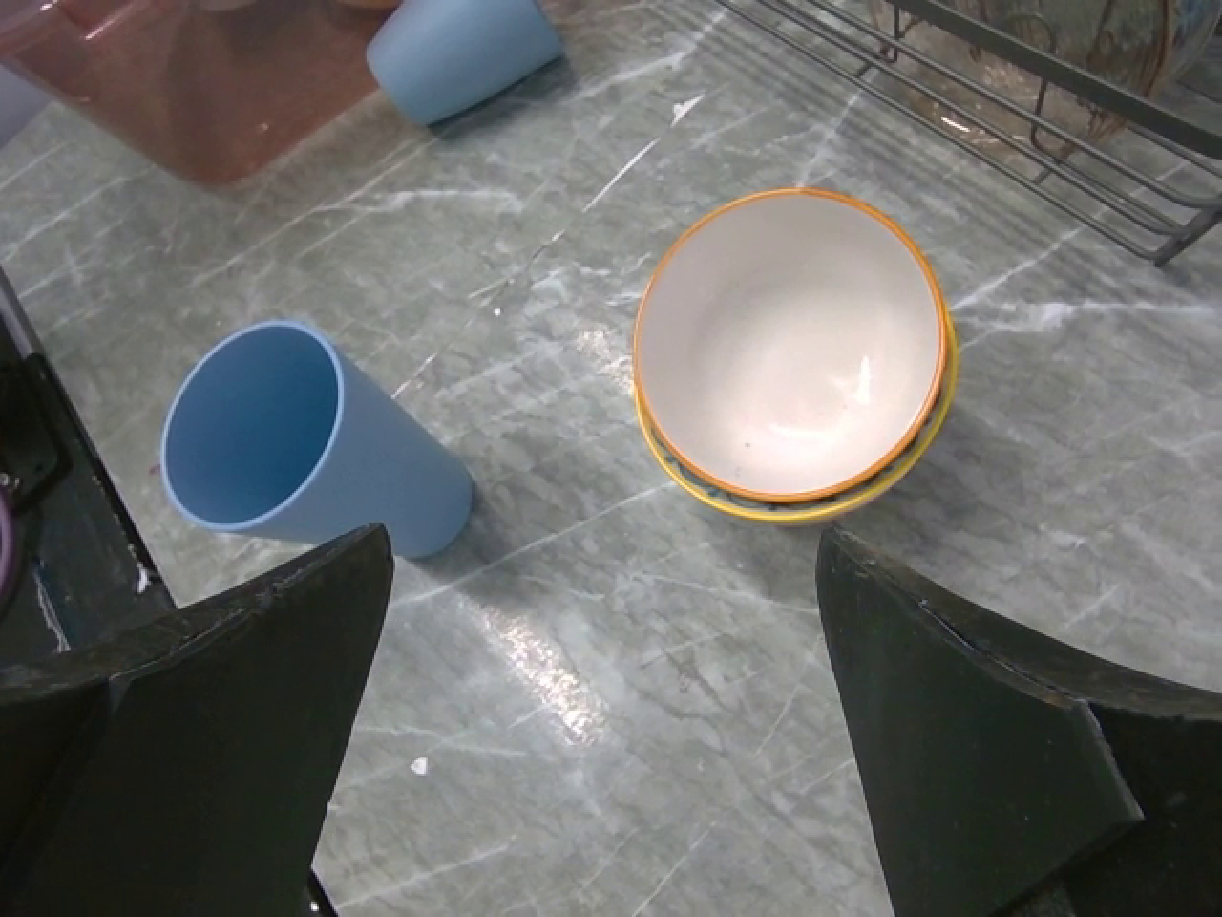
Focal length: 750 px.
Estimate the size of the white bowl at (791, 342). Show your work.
True span ≈ 11.1 cm
Opposite edges: (634, 345), (946, 345)
Apparent span = 946 - 634 = 312 px
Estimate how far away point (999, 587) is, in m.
0.31
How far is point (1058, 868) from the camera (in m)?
0.07
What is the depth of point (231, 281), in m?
0.51
